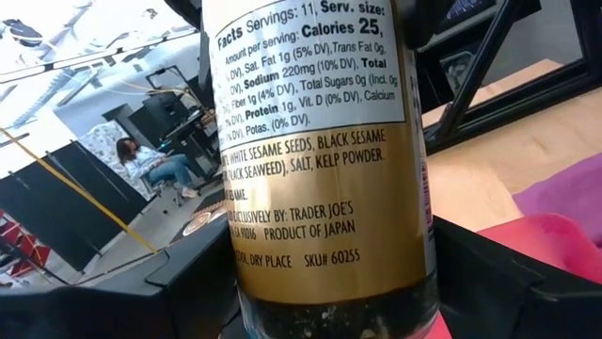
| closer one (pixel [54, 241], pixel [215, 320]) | Pixel [215, 320] |
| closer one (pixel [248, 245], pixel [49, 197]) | Pixel [248, 245] |
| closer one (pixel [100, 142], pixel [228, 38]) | Pixel [228, 38] |
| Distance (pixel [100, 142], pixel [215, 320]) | 6053 mm |
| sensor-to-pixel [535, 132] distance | 422 mm |
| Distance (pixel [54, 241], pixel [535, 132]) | 5533 mm |
